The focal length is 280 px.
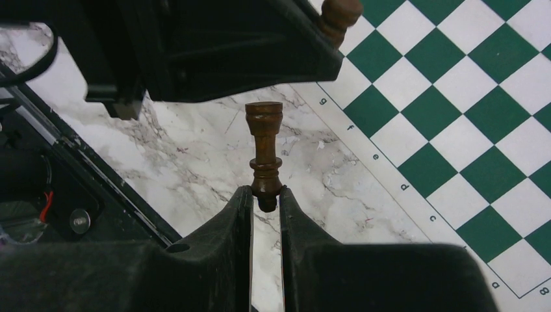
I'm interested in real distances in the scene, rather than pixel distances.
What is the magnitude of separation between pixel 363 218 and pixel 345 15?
0.20m

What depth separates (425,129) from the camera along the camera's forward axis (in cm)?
25.6

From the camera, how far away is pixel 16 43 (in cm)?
37.3

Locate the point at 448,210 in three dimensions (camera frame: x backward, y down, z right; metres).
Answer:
(-0.252, 0.048, 0.154)

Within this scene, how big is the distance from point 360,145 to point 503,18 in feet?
0.53

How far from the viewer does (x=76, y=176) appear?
343mm

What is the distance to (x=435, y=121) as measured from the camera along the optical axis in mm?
254

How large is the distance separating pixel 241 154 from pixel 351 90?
0.13m

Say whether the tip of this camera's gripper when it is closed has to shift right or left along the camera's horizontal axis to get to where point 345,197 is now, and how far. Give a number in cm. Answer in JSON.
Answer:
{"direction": "right", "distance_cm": 7.1}

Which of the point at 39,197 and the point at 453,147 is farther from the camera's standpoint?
the point at 39,197

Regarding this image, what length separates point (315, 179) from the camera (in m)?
0.28

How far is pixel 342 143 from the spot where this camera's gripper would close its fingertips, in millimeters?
146

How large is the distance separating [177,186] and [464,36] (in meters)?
0.32

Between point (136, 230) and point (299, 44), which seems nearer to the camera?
point (299, 44)

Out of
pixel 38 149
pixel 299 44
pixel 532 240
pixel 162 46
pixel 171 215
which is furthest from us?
pixel 38 149

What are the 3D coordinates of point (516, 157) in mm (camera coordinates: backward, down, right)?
(-239, 0, 206)

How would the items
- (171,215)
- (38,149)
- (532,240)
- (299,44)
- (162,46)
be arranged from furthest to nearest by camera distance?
(38,149)
(171,215)
(532,240)
(299,44)
(162,46)

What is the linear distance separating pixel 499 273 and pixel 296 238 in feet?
0.86

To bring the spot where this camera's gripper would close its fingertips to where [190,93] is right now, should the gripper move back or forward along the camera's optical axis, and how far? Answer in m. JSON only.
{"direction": "back", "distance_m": 0.028}

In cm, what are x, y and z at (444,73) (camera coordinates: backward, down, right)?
(-25.2, -7.6, 15.1)

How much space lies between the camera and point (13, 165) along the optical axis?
0.31m

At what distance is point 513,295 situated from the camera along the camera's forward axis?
0.24 metres

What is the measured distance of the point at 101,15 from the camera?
0.09 metres

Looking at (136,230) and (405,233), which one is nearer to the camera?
(405,233)

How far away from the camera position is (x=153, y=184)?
0.32 m

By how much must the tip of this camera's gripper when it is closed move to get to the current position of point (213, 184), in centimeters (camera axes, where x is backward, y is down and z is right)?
(-15.7, 1.1, -6.4)

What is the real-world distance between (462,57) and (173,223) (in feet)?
1.09
